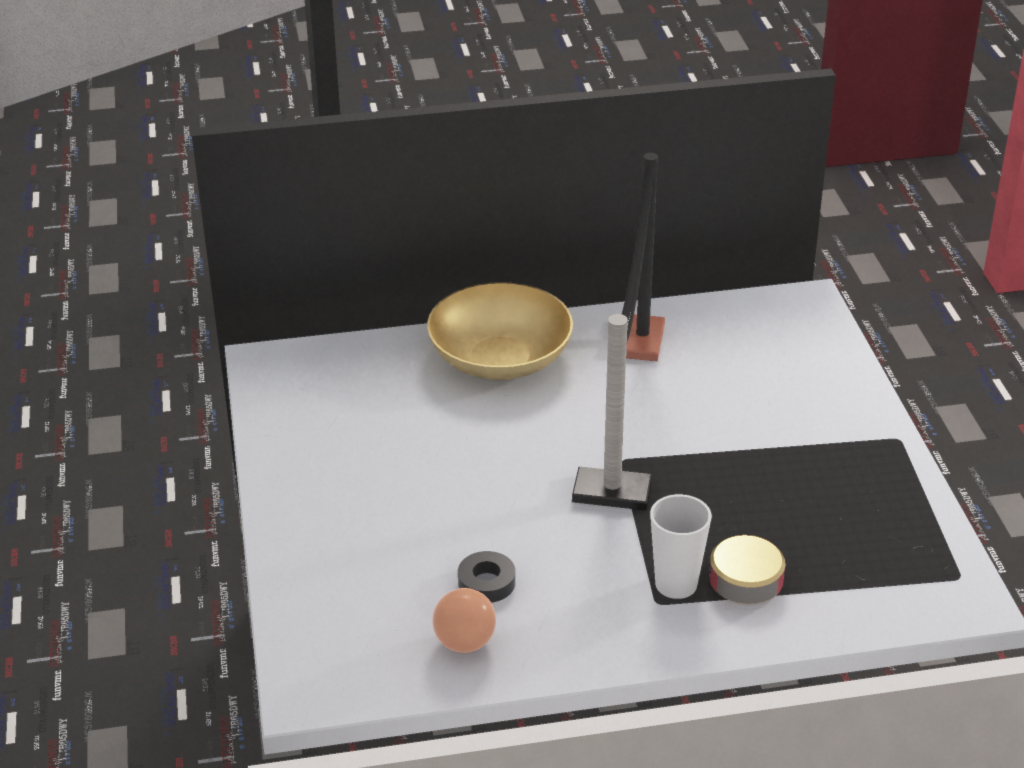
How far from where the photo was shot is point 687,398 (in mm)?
2385

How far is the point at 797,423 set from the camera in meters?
2.342

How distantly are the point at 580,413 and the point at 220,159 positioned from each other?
582 mm

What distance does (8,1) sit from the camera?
412.7cm

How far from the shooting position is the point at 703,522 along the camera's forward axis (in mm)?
2064

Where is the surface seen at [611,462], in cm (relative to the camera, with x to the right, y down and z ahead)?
(11.9, 9.4, 219.3)

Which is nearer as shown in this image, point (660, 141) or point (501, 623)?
point (501, 623)

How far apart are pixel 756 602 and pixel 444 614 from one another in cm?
36.0

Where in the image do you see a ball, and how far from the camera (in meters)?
(464,620), 1.982 meters

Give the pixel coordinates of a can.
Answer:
(747,569)

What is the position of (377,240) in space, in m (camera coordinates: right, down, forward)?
(-0.186, -0.199, 2.545)

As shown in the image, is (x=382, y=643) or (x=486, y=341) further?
(x=486, y=341)

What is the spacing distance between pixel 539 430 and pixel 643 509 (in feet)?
0.654

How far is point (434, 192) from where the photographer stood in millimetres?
2514

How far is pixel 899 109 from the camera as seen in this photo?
12.967 ft

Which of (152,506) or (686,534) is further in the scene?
(152,506)

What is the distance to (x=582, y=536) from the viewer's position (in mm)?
2176

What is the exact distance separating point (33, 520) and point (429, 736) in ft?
2.762

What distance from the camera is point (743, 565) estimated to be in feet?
6.831
